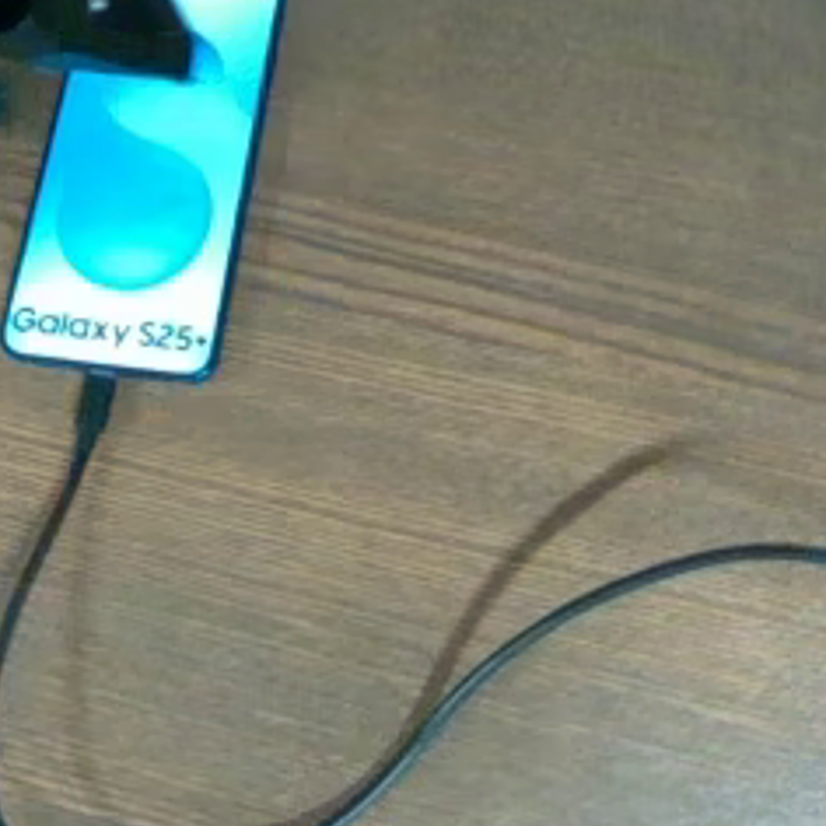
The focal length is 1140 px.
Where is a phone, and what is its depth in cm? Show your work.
Pixel: (127, 253)
Edge pixels: (49, 147), (248, 185)
Size in pixels = √((248 - 49)² + (185 - 147)²) = 203 px
Physical size ≈ 7.4 cm
Depth = focal length × physical size / size in pixels = 1140 × 7.4 / 203 = 41.6 cm
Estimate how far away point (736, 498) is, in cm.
36.1
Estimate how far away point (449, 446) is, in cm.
37.2
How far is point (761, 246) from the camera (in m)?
0.390
